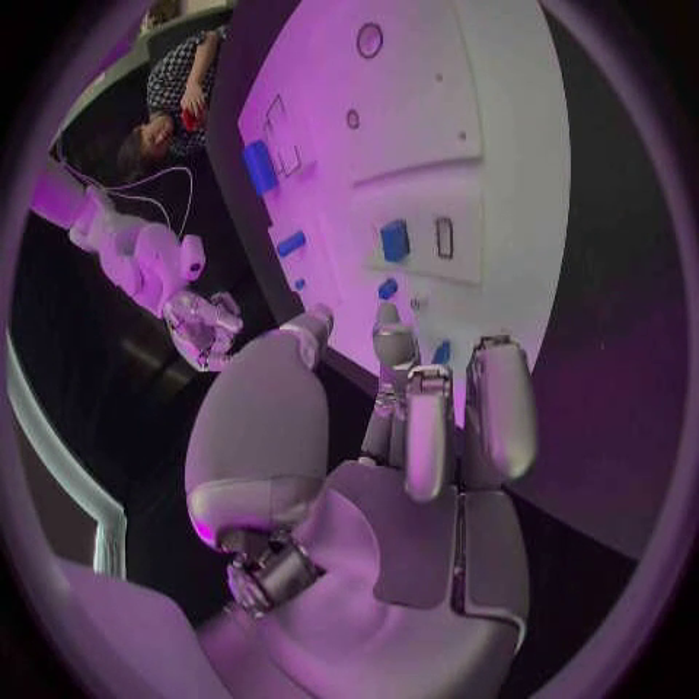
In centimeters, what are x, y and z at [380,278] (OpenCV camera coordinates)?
(3.0, -6.0, 20.2)

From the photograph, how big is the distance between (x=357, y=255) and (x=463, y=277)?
115mm

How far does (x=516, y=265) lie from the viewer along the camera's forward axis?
0.10m

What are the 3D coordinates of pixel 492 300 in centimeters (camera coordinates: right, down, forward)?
(10.2, -2.8, 12.1)

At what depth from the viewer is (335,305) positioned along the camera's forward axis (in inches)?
12.04

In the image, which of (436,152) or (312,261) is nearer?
(436,152)

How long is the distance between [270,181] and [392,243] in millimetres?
210

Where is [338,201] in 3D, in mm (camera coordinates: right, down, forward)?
(-14, -119, 178)

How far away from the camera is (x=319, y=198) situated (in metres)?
0.20

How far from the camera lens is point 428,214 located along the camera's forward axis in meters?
0.12

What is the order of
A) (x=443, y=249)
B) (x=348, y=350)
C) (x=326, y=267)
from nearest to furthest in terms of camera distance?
(x=443, y=249), (x=326, y=267), (x=348, y=350)

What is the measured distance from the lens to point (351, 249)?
0.20 m

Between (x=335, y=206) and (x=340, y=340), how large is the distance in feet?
0.69

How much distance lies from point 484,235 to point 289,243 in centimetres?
21.4

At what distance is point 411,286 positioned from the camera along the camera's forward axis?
0.575ft

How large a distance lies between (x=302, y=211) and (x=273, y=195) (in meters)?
0.09

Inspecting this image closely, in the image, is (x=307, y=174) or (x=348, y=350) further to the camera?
(x=348, y=350)

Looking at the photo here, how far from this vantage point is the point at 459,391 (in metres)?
0.20

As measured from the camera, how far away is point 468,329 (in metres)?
0.15

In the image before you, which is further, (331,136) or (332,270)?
(332,270)

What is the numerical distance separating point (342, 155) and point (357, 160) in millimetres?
22

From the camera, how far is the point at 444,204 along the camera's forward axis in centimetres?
10.7

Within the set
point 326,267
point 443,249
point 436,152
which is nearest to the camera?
point 436,152
